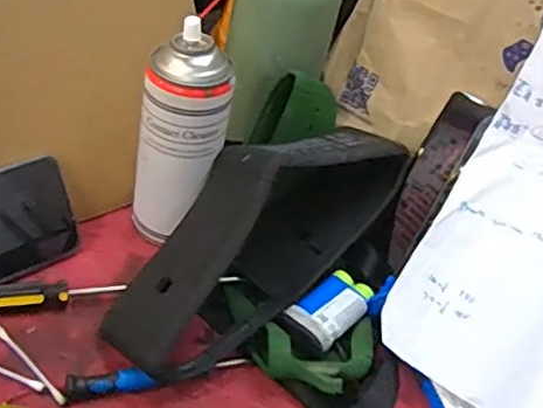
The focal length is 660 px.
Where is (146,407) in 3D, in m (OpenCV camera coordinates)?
(-0.083, 0.128, 0.441)

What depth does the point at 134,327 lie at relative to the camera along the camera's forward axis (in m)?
0.44

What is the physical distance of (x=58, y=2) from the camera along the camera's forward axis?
20.91 inches

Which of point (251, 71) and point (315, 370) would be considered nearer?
point (315, 370)

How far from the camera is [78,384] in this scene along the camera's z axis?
423 millimetres

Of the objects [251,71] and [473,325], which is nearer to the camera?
[473,325]

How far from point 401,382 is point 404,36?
0.26m

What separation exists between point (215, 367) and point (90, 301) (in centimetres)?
10.0

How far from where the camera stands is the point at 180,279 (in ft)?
1.47

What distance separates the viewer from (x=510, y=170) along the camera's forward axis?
1.572 feet

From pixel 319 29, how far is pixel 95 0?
7.79 inches

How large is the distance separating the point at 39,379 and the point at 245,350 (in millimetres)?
139

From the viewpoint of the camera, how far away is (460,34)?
1.700 feet

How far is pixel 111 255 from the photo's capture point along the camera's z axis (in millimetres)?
525

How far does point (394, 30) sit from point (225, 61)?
158 mm

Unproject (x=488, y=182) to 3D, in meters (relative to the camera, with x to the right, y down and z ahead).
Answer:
(0.142, -0.018, 0.479)

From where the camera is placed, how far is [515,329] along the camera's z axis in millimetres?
472

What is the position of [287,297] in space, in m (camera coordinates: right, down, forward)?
(0.008, 0.064, 0.498)

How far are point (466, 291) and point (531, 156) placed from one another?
101 mm

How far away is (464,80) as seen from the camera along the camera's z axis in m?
0.53
